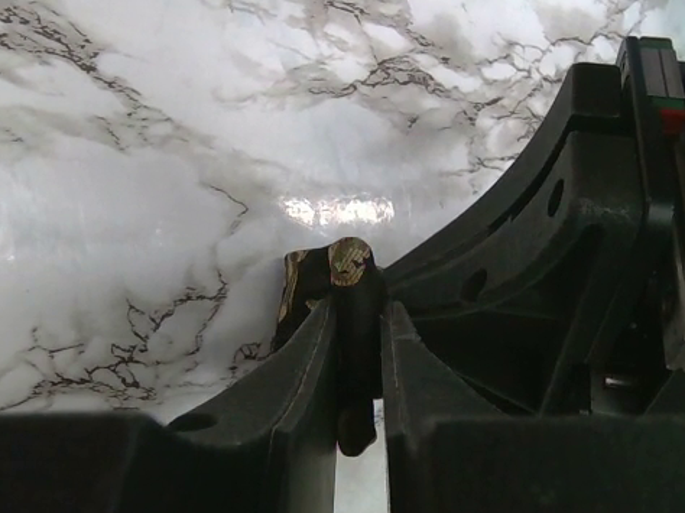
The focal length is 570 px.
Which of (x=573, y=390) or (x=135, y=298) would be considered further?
(x=135, y=298)

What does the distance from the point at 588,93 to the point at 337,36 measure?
0.126 metres

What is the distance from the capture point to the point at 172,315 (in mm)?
177

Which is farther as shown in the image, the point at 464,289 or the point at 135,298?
the point at 135,298

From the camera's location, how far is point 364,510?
0.691 feet

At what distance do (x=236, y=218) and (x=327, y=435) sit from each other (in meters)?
0.098

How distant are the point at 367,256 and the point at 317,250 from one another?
0.033 metres

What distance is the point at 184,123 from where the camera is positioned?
182 mm

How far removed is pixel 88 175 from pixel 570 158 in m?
0.132

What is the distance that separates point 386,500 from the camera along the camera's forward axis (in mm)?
216

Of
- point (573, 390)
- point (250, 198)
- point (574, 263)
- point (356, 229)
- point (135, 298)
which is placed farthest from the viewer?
point (356, 229)

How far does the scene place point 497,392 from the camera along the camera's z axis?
14.8cm

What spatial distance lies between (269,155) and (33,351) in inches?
3.63

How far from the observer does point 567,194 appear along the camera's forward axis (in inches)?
3.80

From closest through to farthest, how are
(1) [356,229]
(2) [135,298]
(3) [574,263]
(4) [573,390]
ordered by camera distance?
(3) [574,263]
(4) [573,390]
(2) [135,298]
(1) [356,229]

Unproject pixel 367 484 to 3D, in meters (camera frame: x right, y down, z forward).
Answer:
(0.010, 0.085, 0.212)

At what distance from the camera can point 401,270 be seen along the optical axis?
0.160 meters

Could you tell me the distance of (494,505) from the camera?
0.099ft

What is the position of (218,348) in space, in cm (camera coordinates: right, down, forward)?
(-3.9, 2.9, 18.4)

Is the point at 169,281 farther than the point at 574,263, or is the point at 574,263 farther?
the point at 169,281

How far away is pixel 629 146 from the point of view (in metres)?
0.100

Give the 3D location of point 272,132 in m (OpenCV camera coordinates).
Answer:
(-0.024, -0.043, 0.198)

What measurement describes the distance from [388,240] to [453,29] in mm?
103
